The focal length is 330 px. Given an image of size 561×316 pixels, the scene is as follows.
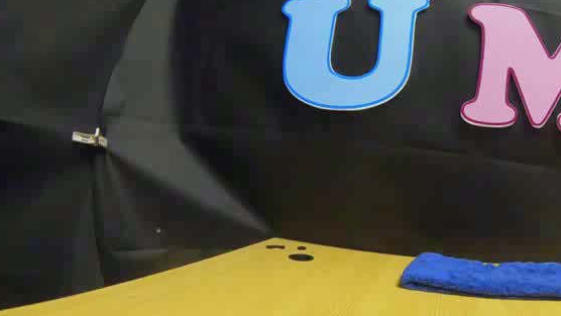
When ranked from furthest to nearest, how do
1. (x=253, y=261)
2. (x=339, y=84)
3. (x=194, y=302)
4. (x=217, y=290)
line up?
(x=339, y=84) → (x=253, y=261) → (x=217, y=290) → (x=194, y=302)

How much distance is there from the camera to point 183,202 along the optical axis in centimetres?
82.7

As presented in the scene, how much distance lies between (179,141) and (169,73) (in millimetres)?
210

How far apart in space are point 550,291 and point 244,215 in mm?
708

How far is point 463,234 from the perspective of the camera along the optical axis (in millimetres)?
594

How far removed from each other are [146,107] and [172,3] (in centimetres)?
34.9

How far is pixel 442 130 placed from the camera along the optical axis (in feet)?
1.96

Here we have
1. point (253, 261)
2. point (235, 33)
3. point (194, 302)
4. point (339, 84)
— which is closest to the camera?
point (194, 302)

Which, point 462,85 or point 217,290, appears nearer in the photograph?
point 217,290

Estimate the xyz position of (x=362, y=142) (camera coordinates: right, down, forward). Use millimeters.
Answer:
(174, -38, 675)

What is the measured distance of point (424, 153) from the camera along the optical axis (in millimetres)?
620

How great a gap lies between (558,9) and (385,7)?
40.4cm

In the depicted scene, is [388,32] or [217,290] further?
[388,32]

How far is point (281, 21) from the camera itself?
73.0 cm

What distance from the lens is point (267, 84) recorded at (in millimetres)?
756

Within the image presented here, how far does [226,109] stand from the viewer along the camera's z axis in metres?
0.81

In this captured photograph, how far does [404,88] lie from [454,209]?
0.32 metres

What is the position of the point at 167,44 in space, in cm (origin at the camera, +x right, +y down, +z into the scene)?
(-34.2, -34.7, 82.1)

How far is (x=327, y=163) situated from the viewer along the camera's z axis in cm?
71.5

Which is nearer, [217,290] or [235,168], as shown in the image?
[217,290]

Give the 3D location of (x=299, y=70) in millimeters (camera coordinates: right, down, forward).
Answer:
(31, -223, 713)

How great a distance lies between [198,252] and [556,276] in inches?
32.67

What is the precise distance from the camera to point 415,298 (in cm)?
39.7
